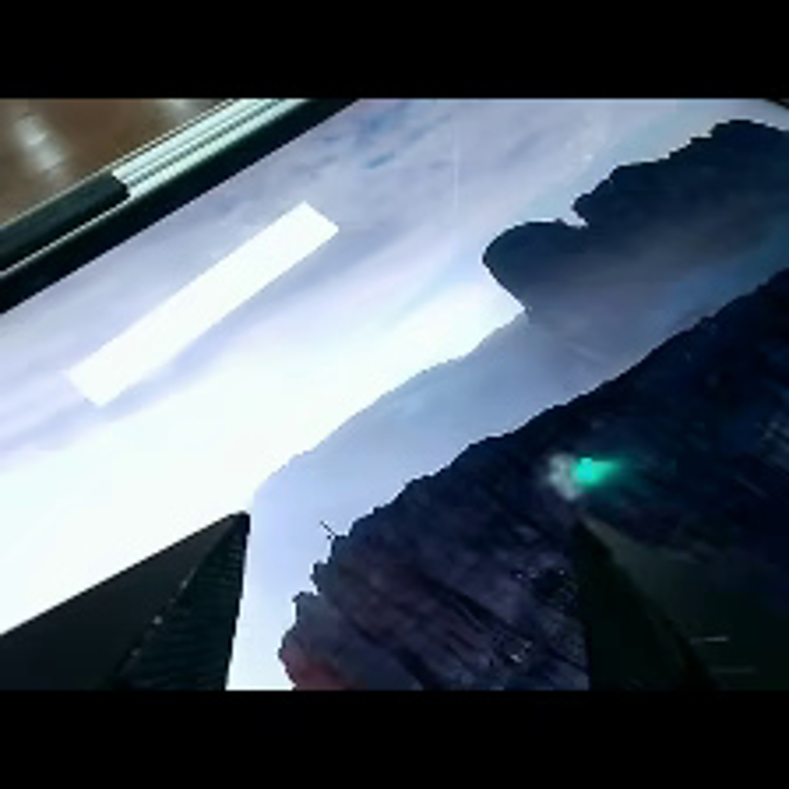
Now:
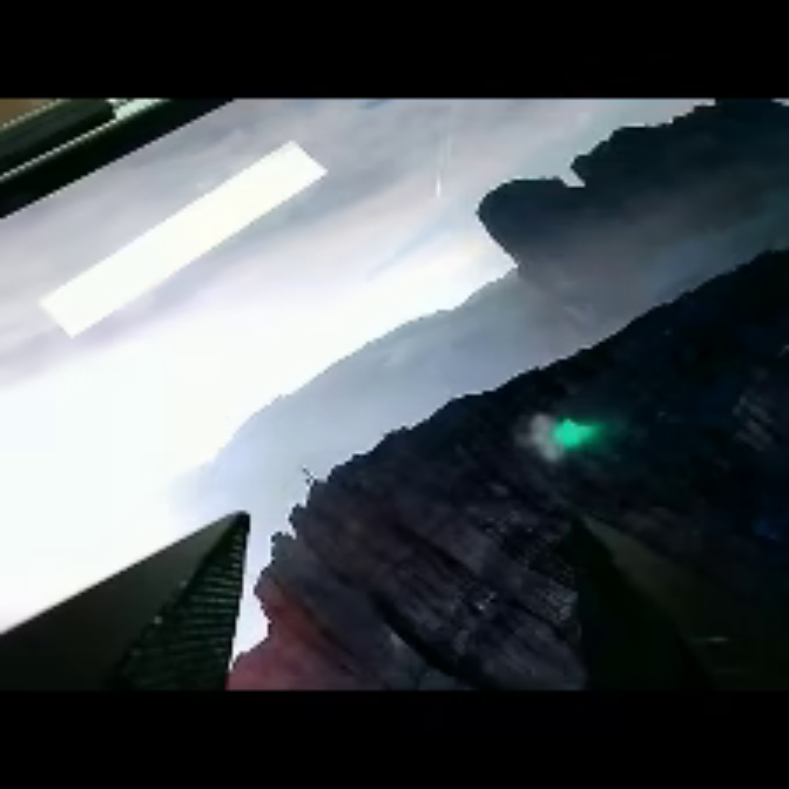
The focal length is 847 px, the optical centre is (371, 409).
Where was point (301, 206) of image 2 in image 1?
[311, 266]
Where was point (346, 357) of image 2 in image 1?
[362, 411]
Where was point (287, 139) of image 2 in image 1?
[298, 201]
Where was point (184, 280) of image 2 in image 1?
[202, 346]
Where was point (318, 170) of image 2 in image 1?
[330, 229]
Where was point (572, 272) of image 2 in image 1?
[579, 312]
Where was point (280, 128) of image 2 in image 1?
[290, 192]
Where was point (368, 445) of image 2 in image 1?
[388, 496]
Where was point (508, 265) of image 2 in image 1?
[516, 311]
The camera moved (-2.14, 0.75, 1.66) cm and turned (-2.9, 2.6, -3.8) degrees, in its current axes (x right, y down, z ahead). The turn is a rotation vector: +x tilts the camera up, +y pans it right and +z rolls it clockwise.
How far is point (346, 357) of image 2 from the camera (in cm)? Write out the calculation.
Same point in image 1: (362, 411)
Lens distortion: small
With the camera's turn undone = (362, 411) rotated by (2.9, -2.6, 3.8) degrees = (325, 366)
Disparity in x = 325 - 346 = -21 px
Pixels from centre = 325 - 371 = -46 px
Depth = (focal length · move right - pixels from centre · move ahead) / disparity = (847 · (-2.14) - (-46) · 1.66) / (-21) = (-1812.58 - (-76.36)) / (-21) = -1736.22 / (-21) = 82.7 cm
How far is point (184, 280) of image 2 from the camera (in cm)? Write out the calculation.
Same point in image 1: (202, 346)
Lens distortion: small
With the camera's turn undone = (202, 346) rotated by (2.9, -2.6, 3.8) degrees = (167, 289)
Disparity in x = 167 - 184 = -17 px
Pixels from centre = 167 - 371 = -204 px
Depth = (focal length · move right - pixels from centre · move ahead) / disparity = (847 · (-2.14) - (-204) · 1.66) / (-17) = (-1812.58 - (-338.64)) / (-17) = -1473.94 / (-17) = 86.7 cm
